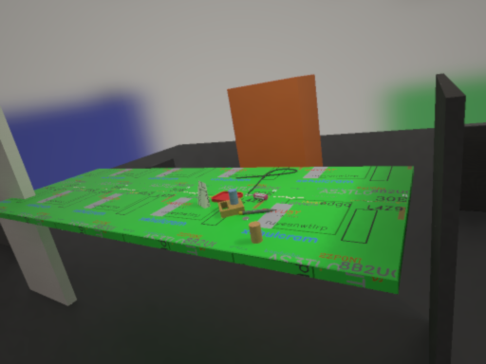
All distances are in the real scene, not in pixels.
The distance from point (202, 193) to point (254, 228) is 331 millimetres.
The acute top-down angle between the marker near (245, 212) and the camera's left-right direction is 7 degrees.
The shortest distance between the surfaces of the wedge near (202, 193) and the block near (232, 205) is 43 millimetres.
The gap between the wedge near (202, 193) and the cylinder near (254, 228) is 286 millimetres.
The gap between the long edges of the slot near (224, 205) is 20 millimetres.
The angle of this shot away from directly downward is 73 degrees.
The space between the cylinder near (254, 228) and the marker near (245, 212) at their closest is 136 millimetres.
